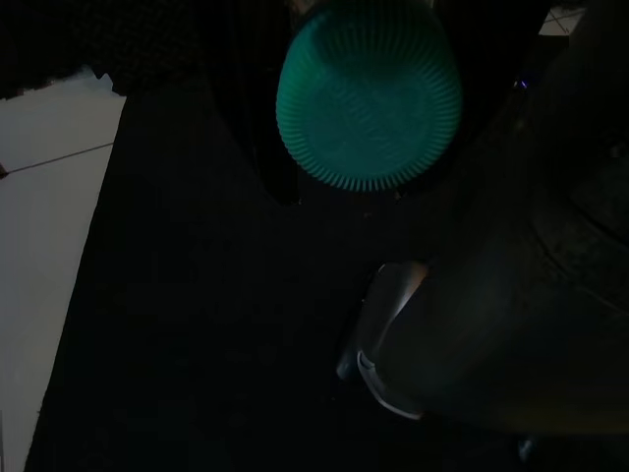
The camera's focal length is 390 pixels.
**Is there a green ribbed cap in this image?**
Yes

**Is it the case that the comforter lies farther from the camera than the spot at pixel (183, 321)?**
I can't see the comforter here.

